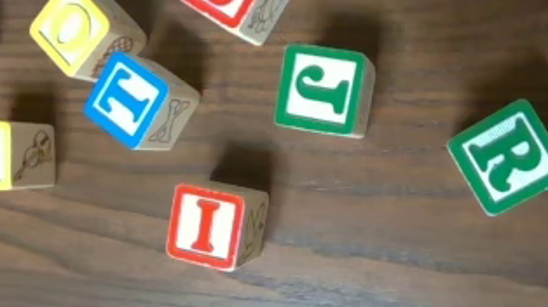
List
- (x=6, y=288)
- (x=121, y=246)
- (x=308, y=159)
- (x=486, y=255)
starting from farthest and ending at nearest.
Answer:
(x=6, y=288) > (x=121, y=246) > (x=308, y=159) > (x=486, y=255)

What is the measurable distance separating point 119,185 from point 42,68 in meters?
0.070

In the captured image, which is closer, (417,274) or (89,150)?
(417,274)

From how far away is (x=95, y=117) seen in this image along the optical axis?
23.5 centimetres

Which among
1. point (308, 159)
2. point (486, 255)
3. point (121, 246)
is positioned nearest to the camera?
point (486, 255)

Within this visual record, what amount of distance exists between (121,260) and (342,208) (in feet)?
0.358

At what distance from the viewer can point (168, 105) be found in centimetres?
23.1

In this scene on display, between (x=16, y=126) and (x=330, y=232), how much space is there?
145 millimetres

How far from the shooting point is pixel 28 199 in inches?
11.11

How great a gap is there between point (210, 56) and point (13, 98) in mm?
107

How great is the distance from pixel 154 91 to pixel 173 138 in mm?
32

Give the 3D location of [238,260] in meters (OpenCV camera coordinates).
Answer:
(-0.014, 0.042, 0.218)

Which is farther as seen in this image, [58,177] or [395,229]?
[58,177]

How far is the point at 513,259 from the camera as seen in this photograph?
0.213m

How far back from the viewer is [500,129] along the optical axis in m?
0.187

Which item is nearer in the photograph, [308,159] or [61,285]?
[308,159]

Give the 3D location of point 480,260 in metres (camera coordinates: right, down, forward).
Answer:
(0.081, 0.042, 0.217)

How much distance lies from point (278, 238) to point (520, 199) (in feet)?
0.330

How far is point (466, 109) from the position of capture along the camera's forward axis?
22.0 cm

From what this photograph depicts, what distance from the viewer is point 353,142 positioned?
23.3 cm

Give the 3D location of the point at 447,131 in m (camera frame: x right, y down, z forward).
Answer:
(0.068, -0.008, 0.222)

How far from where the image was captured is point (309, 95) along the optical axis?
20.7cm

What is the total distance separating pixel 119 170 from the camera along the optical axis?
26.6 cm
